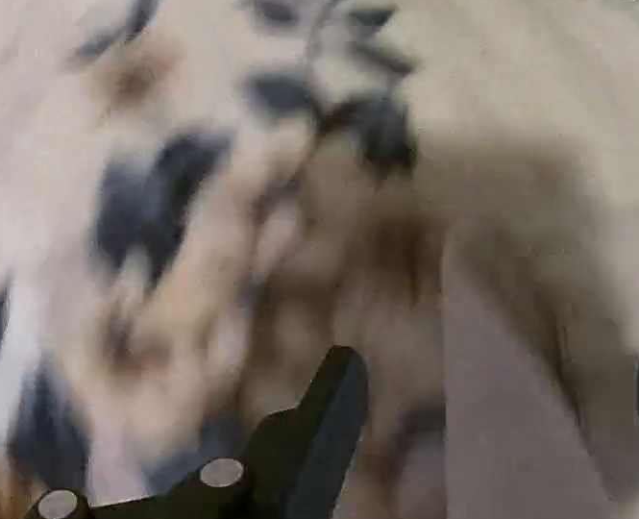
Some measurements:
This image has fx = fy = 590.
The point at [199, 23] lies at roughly 0.18 meters from the camera.
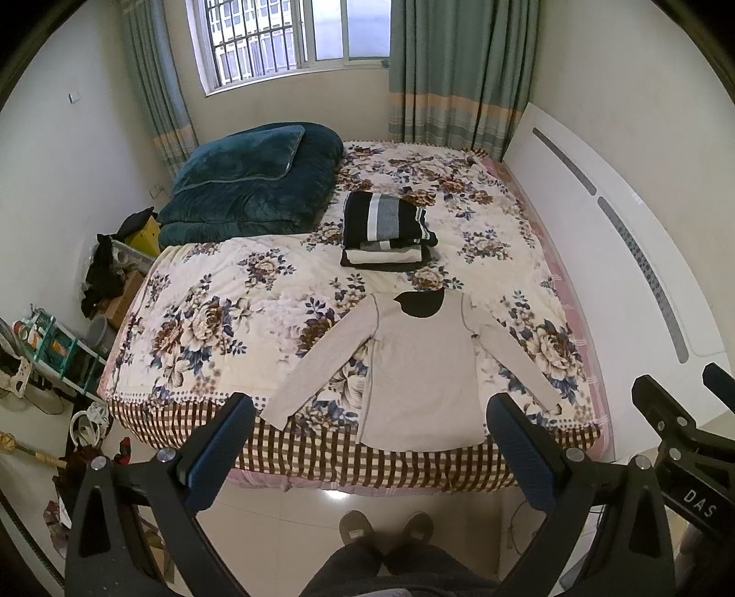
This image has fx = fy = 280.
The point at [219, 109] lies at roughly 1.53 meters from the camera.
